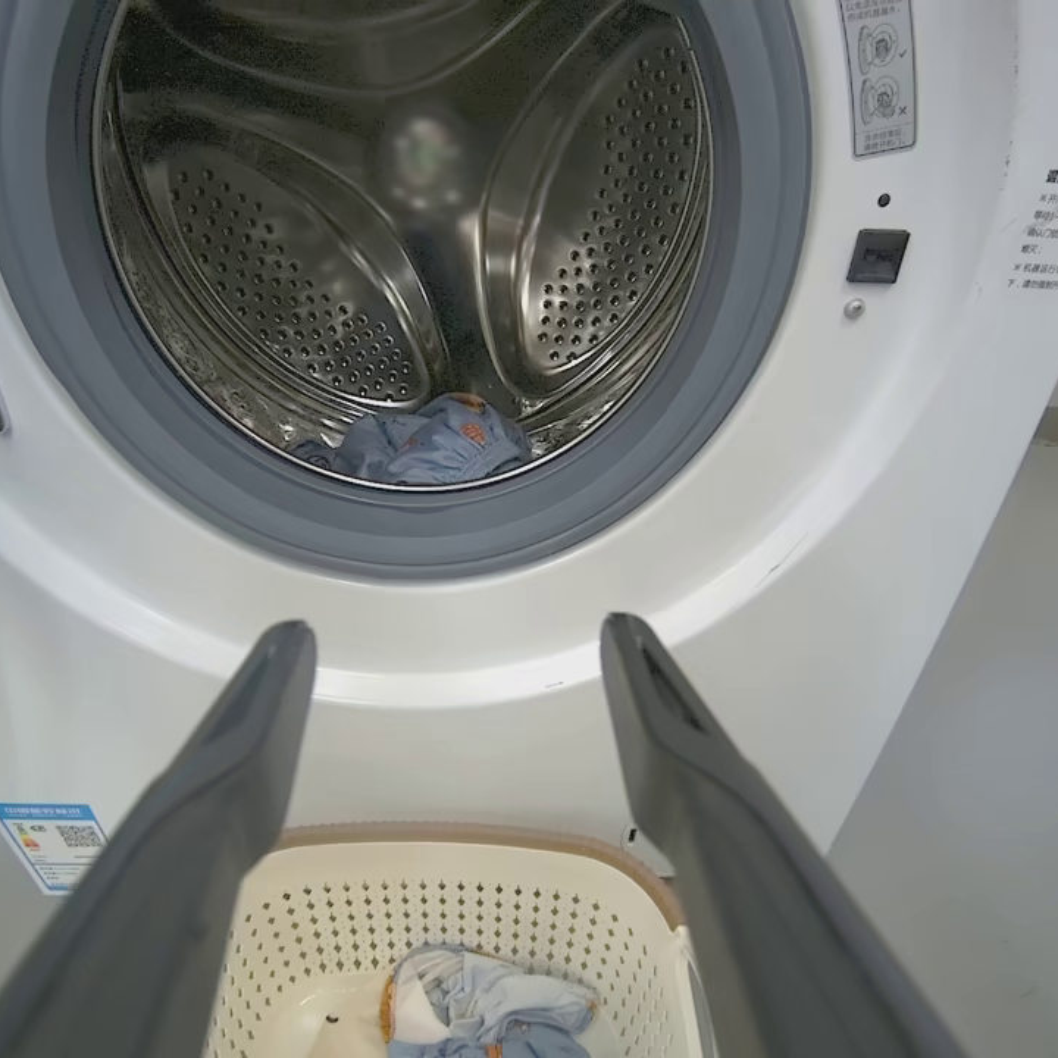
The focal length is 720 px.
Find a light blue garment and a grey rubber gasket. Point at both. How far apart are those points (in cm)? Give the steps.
Light blue garment: at (495, 1004), depth ≈ 46.7 cm
Grey rubber gasket: at (357, 531), depth ≈ 38.4 cm
Gap across the image ≈ 32.1 cm
Depth gap = 46.7 − 38.4 = 8.3 cm
Total distance = √(gap across the image² + depth gap²) = √(32.1² + 8.3²) = 33.2 cm
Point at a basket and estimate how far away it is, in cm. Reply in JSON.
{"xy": [365, 891], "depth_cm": 47.1}
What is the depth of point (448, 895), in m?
0.47
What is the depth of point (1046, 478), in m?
1.08
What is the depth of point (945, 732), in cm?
68.8
